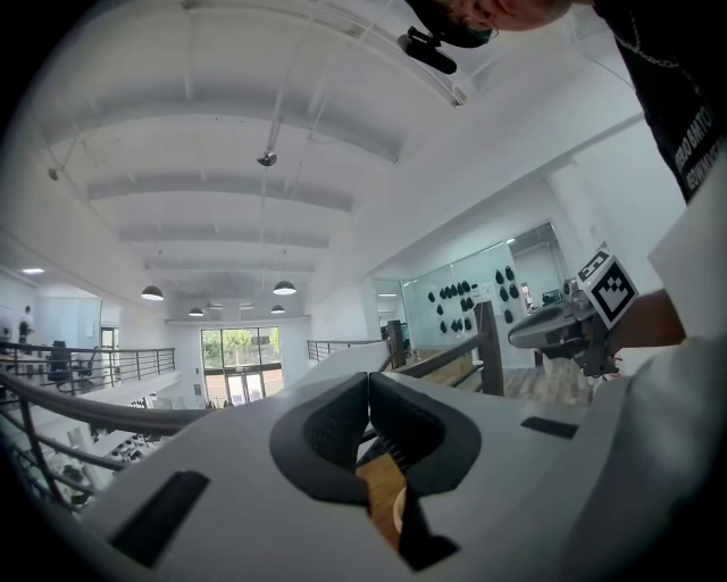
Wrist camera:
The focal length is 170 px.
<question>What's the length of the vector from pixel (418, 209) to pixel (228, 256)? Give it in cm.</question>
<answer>Somewhere around 486.6 cm.</answer>
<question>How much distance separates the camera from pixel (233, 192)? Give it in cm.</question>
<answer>220.3 cm or so.</answer>
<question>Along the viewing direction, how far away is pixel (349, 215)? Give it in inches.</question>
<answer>Estimated at 135.8 in.</answer>
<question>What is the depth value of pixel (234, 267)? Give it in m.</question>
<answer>About 4.210 m.</answer>
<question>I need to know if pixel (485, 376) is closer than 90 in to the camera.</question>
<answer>yes</answer>
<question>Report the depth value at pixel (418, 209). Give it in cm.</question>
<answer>That's 187.9 cm.</answer>
